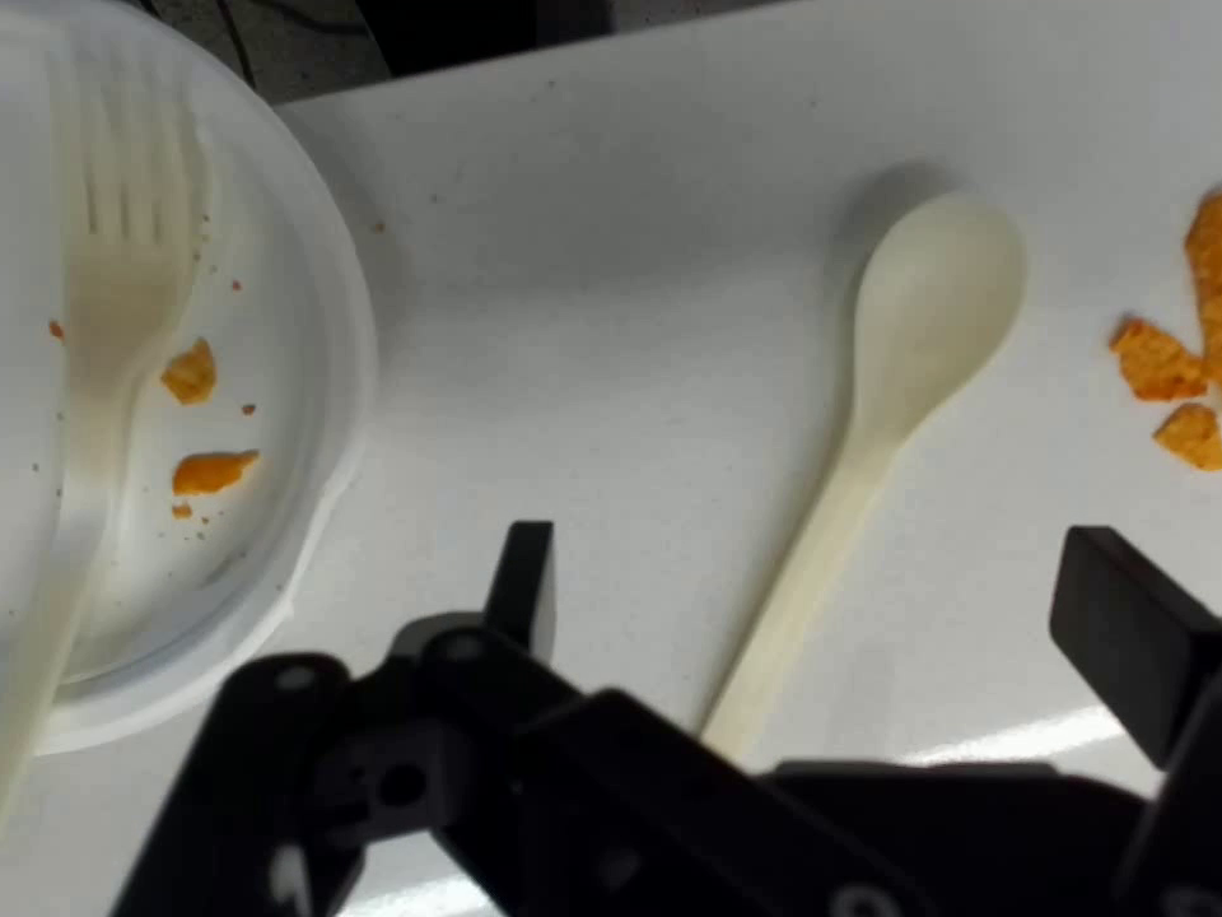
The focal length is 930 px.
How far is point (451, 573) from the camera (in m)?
0.209
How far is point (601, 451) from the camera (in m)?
0.208
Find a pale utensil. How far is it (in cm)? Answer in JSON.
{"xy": [125, 138], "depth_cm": 18.7}
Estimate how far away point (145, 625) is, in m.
0.198
